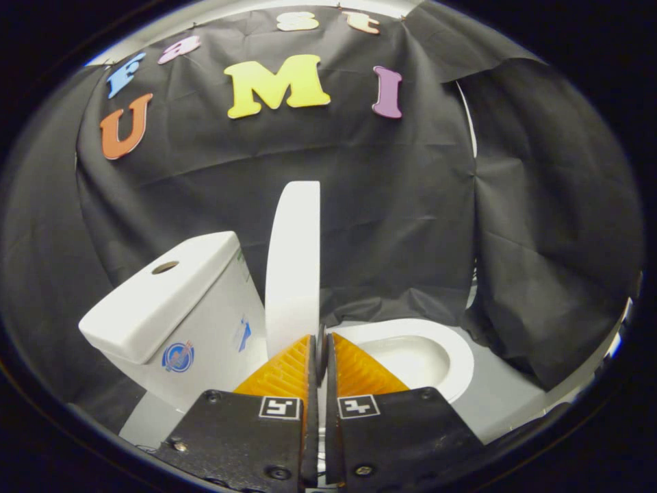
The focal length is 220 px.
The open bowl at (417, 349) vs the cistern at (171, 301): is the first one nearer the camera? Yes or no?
no

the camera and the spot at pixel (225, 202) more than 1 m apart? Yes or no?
no

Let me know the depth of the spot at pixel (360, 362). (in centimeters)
The camera is 10.3 cm from the spot at pixel (360, 362).

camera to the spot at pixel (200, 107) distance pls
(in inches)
It's 22.3 in away.

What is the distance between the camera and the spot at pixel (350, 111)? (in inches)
About 30.1 in from the camera.

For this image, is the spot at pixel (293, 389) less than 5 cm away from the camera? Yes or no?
no

